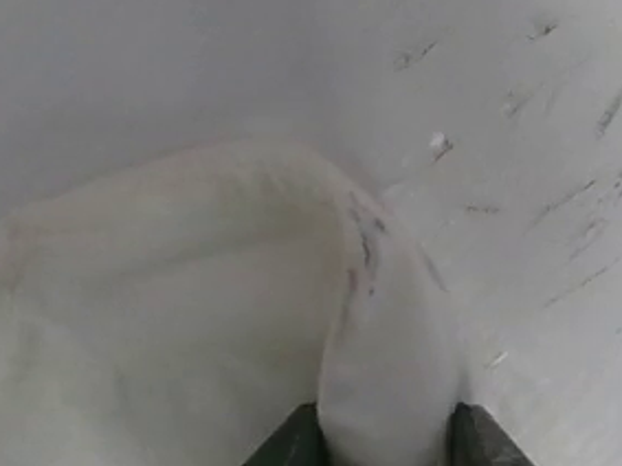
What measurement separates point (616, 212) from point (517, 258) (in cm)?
2.0

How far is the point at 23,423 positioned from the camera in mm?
141

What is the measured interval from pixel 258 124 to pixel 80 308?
0.130 ft

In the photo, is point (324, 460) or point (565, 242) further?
point (565, 242)

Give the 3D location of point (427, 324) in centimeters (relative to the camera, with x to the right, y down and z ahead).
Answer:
(2.0, 1.5, 14.3)

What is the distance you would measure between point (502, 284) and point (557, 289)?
0.036 feet

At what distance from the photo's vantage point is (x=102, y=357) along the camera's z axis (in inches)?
5.49

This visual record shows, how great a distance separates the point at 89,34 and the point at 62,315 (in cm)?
4.2

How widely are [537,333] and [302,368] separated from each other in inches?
1.76

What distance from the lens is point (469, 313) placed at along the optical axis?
0.152m

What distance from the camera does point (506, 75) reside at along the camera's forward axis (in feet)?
0.461

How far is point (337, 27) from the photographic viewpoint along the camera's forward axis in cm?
13.4

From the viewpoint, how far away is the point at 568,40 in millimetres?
141

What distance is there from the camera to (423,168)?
0.143m

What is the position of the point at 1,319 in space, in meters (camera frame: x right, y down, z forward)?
(-0.047, 0.013, 0.136)

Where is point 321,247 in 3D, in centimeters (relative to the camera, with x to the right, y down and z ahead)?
(0.2, 0.2, 14.0)

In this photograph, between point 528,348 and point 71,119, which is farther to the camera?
point 528,348

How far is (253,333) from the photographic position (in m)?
0.142

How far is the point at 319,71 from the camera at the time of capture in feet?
0.446
